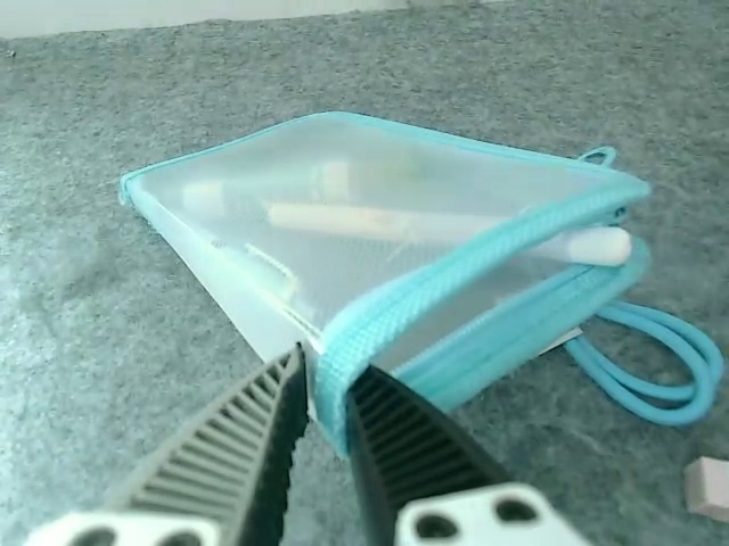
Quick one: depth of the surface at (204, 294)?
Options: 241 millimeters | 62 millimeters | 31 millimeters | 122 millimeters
241 millimeters

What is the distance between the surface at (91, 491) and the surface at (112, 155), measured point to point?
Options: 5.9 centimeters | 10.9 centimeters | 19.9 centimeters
19.9 centimeters

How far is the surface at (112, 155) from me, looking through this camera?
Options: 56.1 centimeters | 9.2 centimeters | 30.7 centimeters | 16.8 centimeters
30.7 centimeters

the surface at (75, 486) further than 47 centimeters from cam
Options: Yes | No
No

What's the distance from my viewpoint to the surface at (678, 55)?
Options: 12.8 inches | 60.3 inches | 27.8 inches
12.8 inches

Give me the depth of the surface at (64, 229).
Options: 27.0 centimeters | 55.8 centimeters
27.0 centimeters

